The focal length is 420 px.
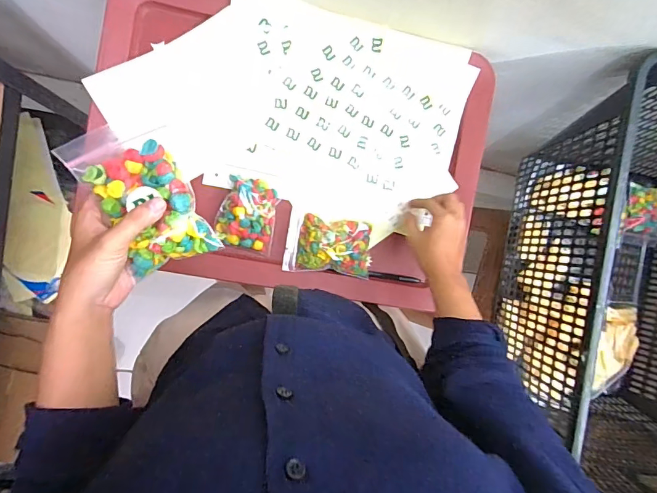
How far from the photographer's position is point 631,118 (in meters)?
0.48

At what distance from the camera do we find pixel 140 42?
1.768 feet

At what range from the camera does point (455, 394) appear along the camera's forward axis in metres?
0.35

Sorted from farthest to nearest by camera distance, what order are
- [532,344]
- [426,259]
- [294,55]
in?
1. [532,344]
2. [294,55]
3. [426,259]

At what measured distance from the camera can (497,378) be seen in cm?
36.6

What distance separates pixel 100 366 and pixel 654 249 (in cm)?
99.3

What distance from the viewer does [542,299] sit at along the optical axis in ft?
2.03

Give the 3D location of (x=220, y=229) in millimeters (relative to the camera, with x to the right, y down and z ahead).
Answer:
(-143, -22, 550)

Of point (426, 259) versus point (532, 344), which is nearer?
point (426, 259)

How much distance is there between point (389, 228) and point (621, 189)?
0.911ft

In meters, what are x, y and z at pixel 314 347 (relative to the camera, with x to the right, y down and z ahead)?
(-0.011, 0.079, 0.326)

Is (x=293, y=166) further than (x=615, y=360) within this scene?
No

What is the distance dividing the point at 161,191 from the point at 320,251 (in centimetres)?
25.4

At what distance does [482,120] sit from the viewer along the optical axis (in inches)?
23.07

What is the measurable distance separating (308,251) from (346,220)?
0.07m

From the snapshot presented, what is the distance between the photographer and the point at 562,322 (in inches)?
22.23

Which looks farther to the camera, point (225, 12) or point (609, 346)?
point (609, 346)

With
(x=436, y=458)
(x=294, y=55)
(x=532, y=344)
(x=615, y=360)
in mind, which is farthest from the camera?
(x=615, y=360)

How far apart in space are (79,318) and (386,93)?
462 millimetres

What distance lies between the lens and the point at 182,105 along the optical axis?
540 millimetres

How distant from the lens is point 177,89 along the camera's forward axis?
0.54 meters

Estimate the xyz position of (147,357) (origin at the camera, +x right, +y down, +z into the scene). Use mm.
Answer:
(-202, 123, 463)

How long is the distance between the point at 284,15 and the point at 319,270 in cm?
33.9
